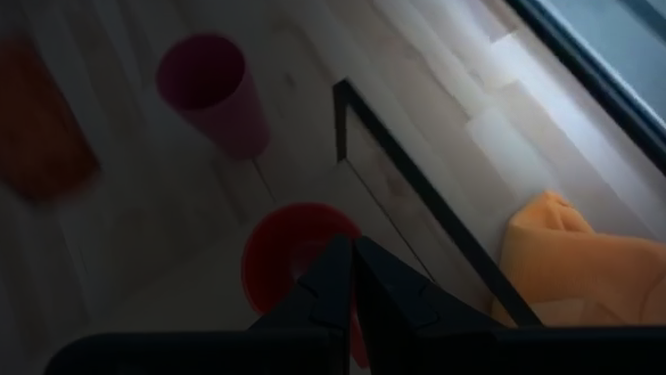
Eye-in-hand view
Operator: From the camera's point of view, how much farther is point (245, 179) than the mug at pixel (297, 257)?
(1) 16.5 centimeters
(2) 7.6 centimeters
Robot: 2
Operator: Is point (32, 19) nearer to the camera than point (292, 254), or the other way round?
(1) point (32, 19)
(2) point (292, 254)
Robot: 2
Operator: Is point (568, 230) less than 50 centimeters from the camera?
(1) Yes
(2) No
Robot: 1
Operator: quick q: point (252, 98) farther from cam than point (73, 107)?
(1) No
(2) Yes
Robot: 1
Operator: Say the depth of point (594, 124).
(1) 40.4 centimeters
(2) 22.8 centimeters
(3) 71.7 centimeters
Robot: 1
